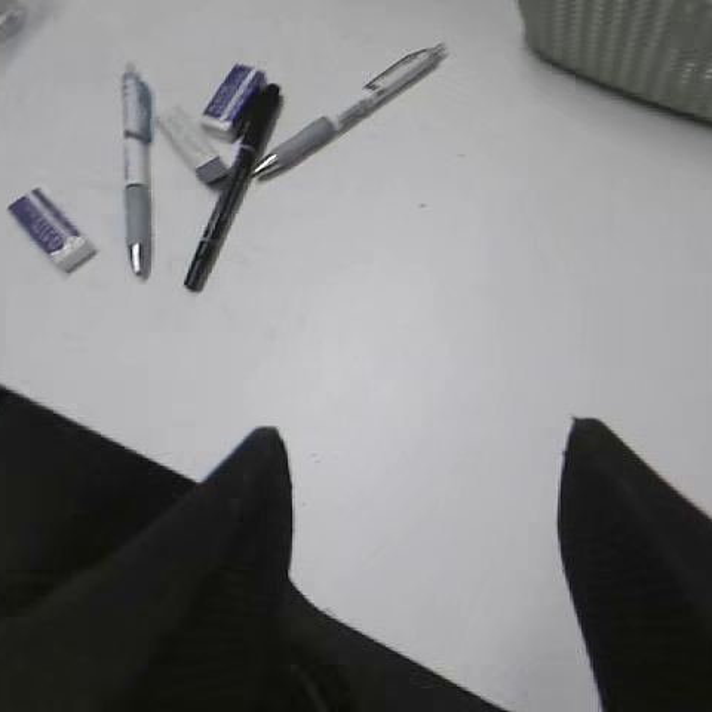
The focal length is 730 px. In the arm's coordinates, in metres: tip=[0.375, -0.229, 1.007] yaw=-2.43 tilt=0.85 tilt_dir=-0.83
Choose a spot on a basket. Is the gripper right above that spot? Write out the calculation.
Basket: pixel (700, 60)
Spot straight below the gripper: (439, 593)
Gap right in the picture: about 0.139 m
Gap up in the picture: about 0.254 m
Picture right, in the arm's axes = (cos(yaw), sin(yaw)) = (cos(-2.43), sin(-2.43)) = (-0.757, -0.653)
Picture up, in the arm's axes = (-sin(yaw), cos(yaw)) = (0.653, -0.757)
Move = gap right * picture right + gap up * picture up = 0.139 * (-0.757, -0.653) + 0.254 * (0.653, -0.757) = (0.061, -0.283) m
Target = tip + move = (0.375, -0.229) + (0.061, -0.283) = (0.436, -0.512) m
Length of the move = sqrt(0.061^2 + (-0.283)^2) = 0.289 m
Lined up (within 0.02 m)? 0.289 >= 0.02, so no
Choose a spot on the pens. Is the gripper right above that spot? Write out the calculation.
Pens: pixel (229, 193)
Spot straight below the gripper: (439, 593)
Gap right in the picture: about -0.109 m
Gap up in the picture: about 0.204 m
Picture right, in the arm's axes = (cos(yaw), sin(yaw)) = (cos(-2.43), sin(-2.43)) = (-0.757, -0.653)
Picture up, in the arm's axes = (-sin(yaw), cos(yaw)) = (0.653, -0.757)
Move = gap right * picture right + gap up * picture up = -0.109 * (-0.757, -0.653) + 0.204 * (0.653, -0.757) = (0.216, -0.083) m
Target = tip + move = (0.375, -0.229) + (0.216, -0.083) = (0.591, -0.312) m
Length of the move = sqrt(0.216^2 + (-0.083)^2) = 0.231 m
Lined up (within 0.02 m)? 0.231 >= 0.02, so no
